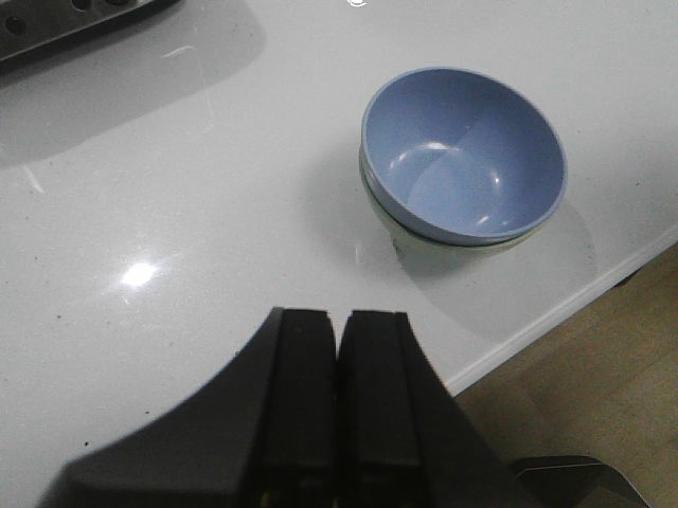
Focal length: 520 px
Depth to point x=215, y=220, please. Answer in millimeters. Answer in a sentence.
Looking through the camera, point x=215, y=220 is about 386 mm away.
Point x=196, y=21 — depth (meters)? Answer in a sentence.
The depth of point x=196, y=21 is 0.491 m.
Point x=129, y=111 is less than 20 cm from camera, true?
no
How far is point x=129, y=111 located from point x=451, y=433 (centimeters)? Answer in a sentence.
The vector from point x=129, y=111 to point x=451, y=433 has a length of 42.9 cm.
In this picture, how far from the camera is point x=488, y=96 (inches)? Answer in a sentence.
The depth of point x=488, y=96 is 14.5 in.
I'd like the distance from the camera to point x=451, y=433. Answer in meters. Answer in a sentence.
Point x=451, y=433 lies at roughly 0.077 m from the camera.
